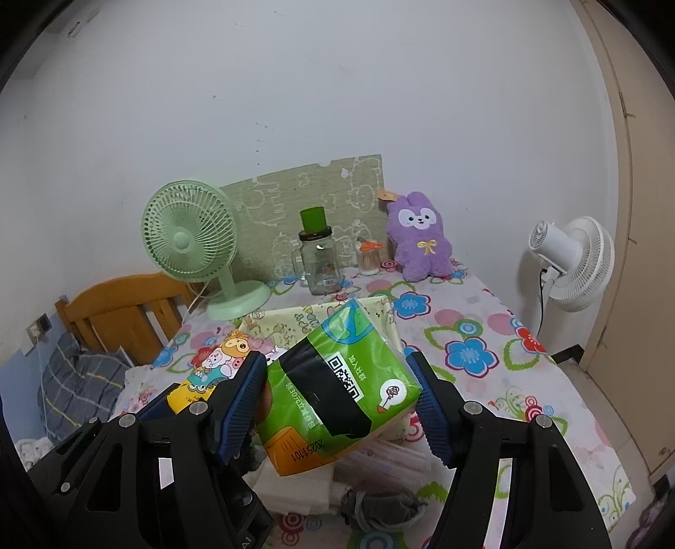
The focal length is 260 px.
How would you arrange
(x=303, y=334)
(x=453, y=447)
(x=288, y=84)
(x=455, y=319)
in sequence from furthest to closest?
(x=288, y=84)
(x=455, y=319)
(x=303, y=334)
(x=453, y=447)

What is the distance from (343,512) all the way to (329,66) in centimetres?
79.1

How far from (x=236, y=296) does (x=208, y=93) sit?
1.797 feet

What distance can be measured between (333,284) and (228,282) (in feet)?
0.826

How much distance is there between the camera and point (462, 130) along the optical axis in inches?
20.98

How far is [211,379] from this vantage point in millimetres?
129

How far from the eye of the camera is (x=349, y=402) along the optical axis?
3.75 inches

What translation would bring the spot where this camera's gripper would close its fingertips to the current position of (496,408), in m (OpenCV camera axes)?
(0.189, 0.104, 0.110)

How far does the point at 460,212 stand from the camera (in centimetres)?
63.3

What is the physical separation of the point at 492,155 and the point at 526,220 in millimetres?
238

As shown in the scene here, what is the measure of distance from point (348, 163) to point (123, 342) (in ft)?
3.429

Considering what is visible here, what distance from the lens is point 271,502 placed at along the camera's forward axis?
0.157 m

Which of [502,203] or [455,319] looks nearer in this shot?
[455,319]

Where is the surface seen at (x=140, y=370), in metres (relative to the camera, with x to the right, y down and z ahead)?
(-0.565, 0.235, 0.569)

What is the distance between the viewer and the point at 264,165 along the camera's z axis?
1.900 feet

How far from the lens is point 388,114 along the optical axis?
0.523 m

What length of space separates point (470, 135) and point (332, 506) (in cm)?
79.0

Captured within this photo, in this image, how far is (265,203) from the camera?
2.043ft

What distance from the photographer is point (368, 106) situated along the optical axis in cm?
51.5

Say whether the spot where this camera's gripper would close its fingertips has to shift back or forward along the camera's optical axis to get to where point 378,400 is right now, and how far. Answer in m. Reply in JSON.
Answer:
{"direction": "back", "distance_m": 0.037}

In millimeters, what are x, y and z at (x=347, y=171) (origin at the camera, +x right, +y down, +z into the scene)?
(30, -289, 592)

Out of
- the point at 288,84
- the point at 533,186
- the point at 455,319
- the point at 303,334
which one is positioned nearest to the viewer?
the point at 303,334

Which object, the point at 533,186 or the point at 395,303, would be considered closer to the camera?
the point at 395,303

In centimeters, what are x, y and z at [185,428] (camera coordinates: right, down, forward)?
(-4.5, 4.2, 6.1)

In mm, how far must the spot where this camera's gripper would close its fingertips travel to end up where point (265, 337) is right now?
251

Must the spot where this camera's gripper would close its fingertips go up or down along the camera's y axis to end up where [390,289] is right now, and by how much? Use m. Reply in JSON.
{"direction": "up", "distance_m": 0.036}

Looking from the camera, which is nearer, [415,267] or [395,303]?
[395,303]
